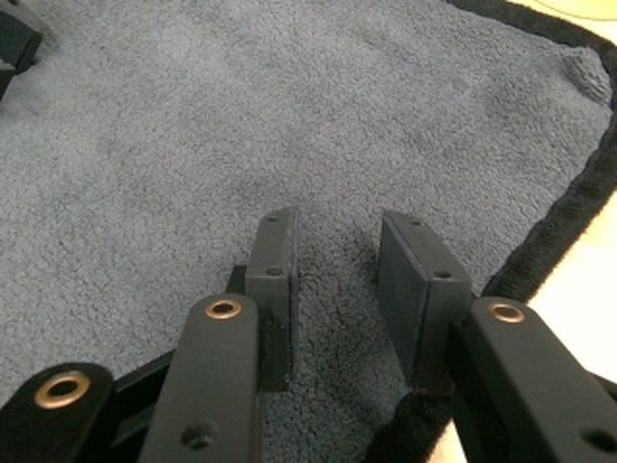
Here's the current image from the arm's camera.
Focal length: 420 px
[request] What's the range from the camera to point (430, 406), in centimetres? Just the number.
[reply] 8.2
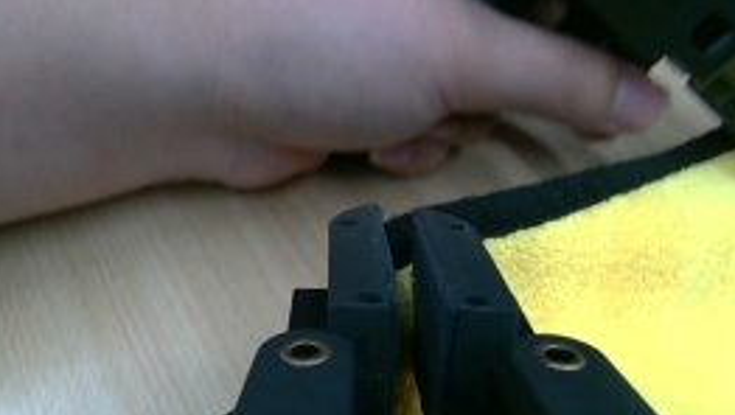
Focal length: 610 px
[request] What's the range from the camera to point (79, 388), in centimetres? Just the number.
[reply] 15.7
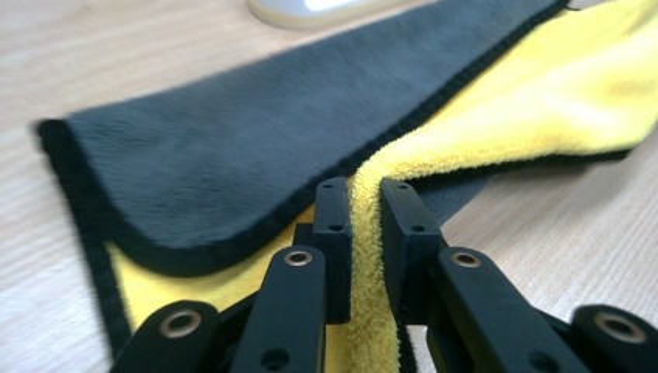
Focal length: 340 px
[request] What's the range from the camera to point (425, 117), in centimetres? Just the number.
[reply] 17.9
